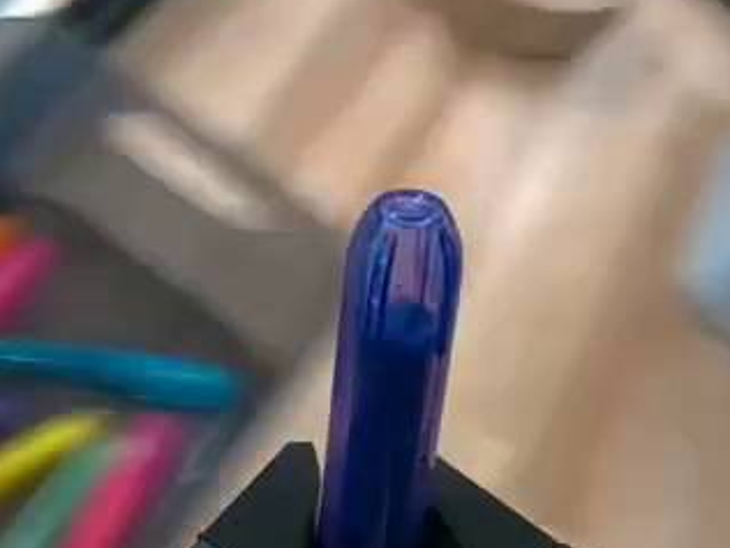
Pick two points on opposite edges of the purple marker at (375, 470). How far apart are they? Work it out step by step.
Physical size ≈ 1.0 cm
Edges: (324, 465), (428, 477)
Size in pixels = √((428 − 324)² + (477 − 465)²) = 105 px
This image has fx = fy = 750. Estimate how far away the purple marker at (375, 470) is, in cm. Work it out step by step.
Depth = focal length × physical size / size in pixels = 750 × 1.0 / 105 = 7.1 cm
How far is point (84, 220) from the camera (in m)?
0.29
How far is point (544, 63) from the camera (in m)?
0.40
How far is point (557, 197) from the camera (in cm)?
36.8
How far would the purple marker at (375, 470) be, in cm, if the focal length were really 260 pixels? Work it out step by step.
Depth = focal length × physical size / size in pixels = 260 × 1.0 / 105 = 2.5 cm
